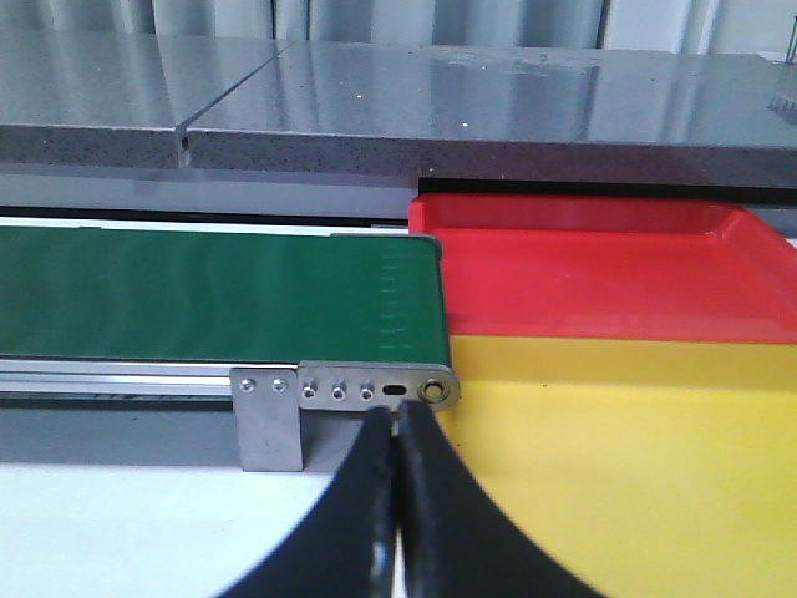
[request] Quick one: is the red tray located at [536, 267] closer to the lens than the yellow tray located at [638, 455], or farther?
[reply] Farther.
[request] Which direction, right or left, takes the gripper farther from the red tray located at [536, 267]?
[reply] Left.
[request] The yellow tray located at [638, 455] fixed: must the gripper move left to align with it?
[reply] No.
[request] For moving the yellow tray located at [638, 455] to the red tray located at [536, 267], state the direction in the image: up or down.
[reply] Up.
